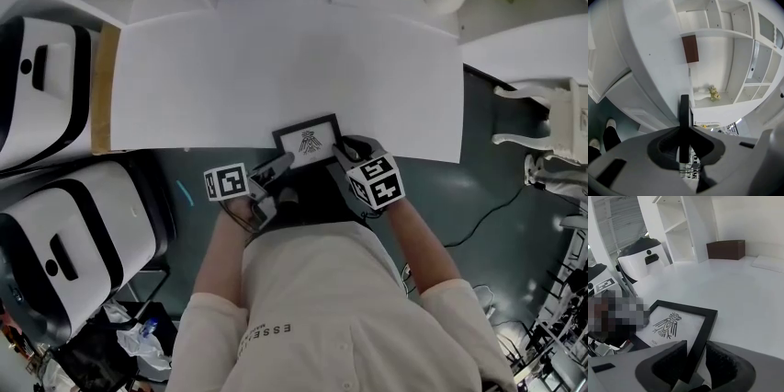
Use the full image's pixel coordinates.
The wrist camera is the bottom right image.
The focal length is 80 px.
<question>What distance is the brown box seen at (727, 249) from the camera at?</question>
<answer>39 centimetres</answer>
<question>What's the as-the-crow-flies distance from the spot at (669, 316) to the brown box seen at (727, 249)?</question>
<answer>44 centimetres</answer>
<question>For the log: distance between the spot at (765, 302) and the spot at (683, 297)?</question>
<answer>21 centimetres</answer>
